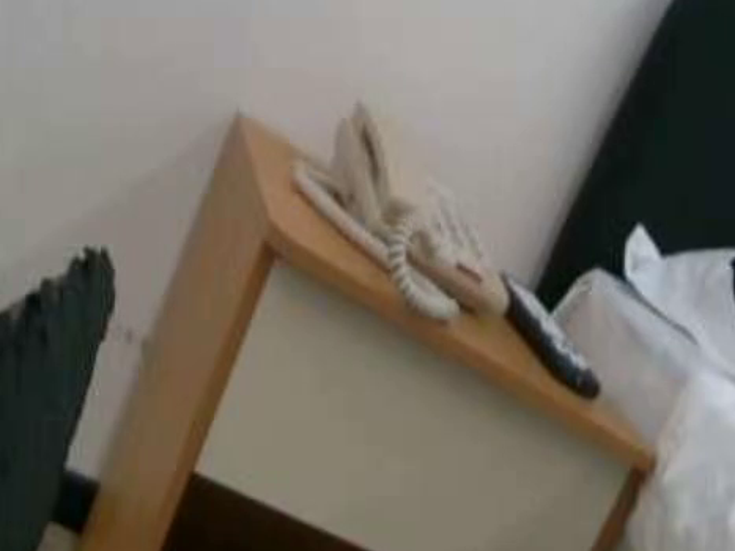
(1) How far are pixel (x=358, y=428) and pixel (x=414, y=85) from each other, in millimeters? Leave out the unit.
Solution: 381
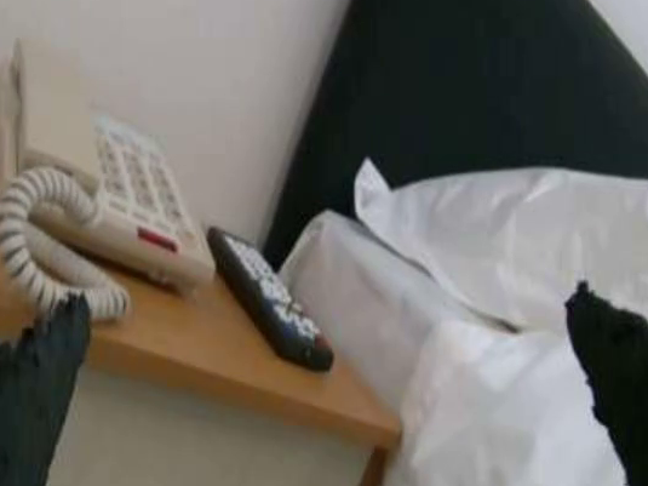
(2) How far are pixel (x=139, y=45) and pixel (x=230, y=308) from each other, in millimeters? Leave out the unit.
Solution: 263
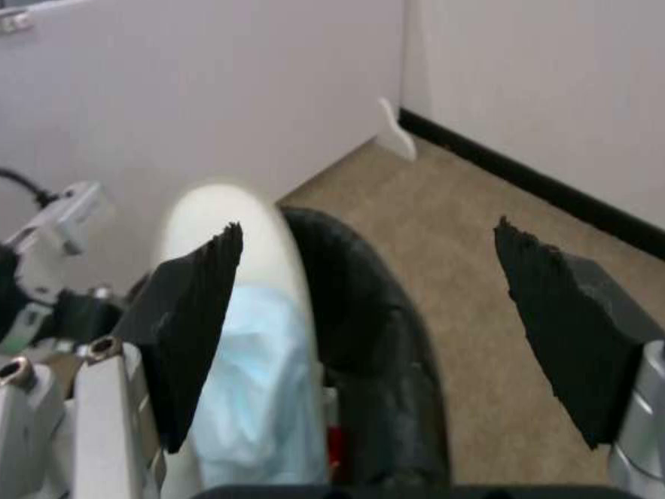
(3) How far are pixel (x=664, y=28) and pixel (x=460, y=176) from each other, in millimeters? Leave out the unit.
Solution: 473
